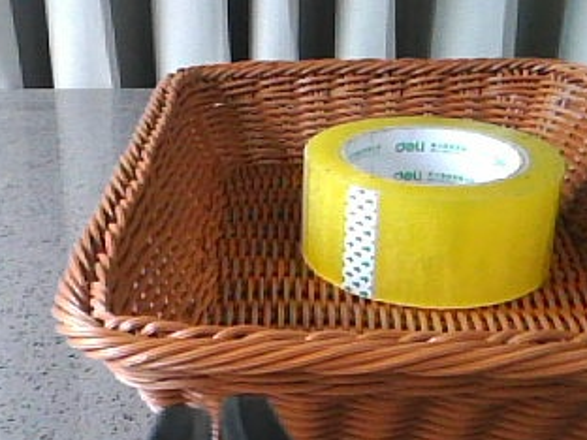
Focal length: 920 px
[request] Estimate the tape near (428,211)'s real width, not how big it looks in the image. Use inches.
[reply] roughly 4.2 in
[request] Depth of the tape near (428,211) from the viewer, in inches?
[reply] roughly 14.4 in
